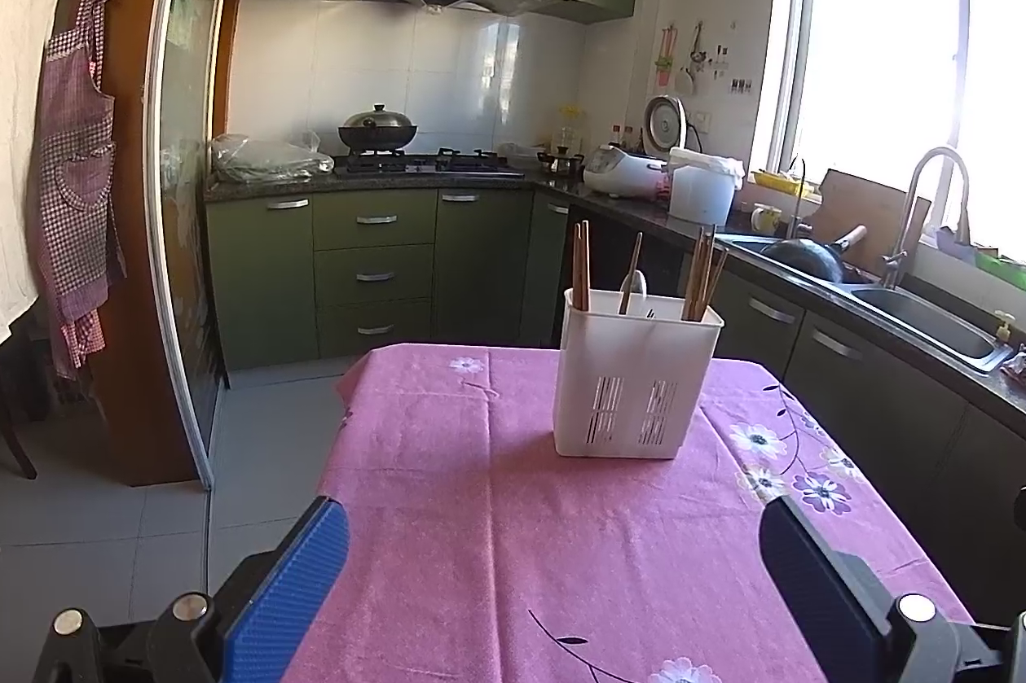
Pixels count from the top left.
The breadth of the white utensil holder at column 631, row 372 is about 139 millimeters.
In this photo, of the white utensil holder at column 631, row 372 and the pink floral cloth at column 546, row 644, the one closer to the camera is the pink floral cloth.
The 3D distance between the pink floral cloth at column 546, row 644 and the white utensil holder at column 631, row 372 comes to 249 millimeters.
